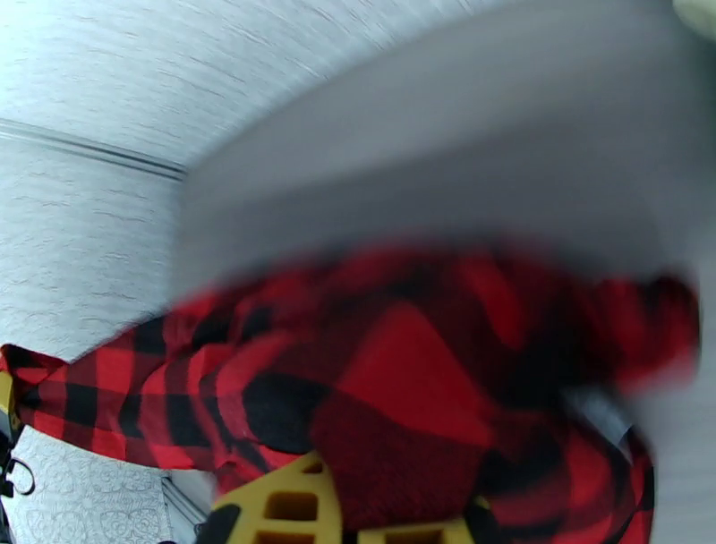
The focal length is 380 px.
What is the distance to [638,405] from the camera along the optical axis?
187 millimetres

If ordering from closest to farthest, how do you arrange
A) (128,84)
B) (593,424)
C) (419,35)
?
(593,424) → (419,35) → (128,84)

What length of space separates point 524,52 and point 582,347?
0.844ft

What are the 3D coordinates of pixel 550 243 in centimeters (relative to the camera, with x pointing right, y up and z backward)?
(14.3, 2.4, -24.9)

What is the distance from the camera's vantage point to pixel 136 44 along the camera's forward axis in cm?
36.3

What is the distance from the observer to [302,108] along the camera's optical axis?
0.47 m

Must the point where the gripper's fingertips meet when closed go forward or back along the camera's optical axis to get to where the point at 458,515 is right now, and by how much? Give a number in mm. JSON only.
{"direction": "back", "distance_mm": 33}

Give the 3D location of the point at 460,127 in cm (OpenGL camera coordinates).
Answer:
(9.3, 13.3, -30.9)

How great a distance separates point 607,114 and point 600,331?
6.55 inches

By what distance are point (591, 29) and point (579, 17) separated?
0.77 inches

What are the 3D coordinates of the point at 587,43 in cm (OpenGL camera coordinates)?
(20.1, 20.3, -22.5)

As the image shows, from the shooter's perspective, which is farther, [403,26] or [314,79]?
[314,79]

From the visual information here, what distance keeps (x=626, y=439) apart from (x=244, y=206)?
53.4cm

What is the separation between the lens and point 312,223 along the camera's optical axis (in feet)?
1.39

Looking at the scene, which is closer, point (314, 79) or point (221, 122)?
point (314, 79)

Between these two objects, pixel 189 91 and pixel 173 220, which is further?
pixel 173 220

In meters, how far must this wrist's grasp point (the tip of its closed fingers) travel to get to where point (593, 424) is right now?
0.19

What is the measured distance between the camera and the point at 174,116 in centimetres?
57.2

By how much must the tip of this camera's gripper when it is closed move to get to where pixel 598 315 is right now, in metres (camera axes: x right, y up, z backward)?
(0.152, 0.024, -0.111)

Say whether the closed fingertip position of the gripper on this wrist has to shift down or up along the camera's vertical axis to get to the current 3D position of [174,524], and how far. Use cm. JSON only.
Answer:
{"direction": "down", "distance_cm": 53.9}

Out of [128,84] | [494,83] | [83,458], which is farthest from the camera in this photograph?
[83,458]

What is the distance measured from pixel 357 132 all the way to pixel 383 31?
0.15m

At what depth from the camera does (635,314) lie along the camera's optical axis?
0.603 feet

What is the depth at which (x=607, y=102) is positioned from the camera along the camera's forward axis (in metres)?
0.22

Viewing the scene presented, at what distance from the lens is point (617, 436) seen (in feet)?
0.60

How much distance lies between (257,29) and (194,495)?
779 millimetres

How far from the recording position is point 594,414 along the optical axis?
7.70 inches
